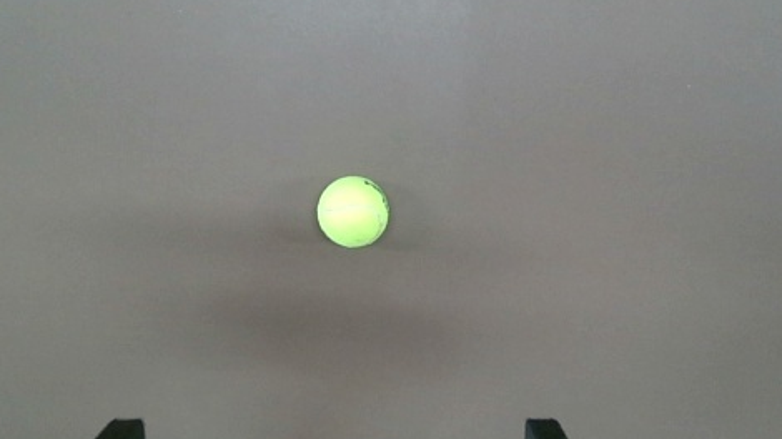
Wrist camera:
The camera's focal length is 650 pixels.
Depth estimate for the yellow-green tennis ball at (351, 207), please.
(1) 92.8 centimetres
(2) 58.2 centimetres
Answer: 2
Set the gripper width for the yellow-green tennis ball at (351, 207): how wide is it?
(1) 6.4 centimetres
(2) 11.7 centimetres
Answer: 1
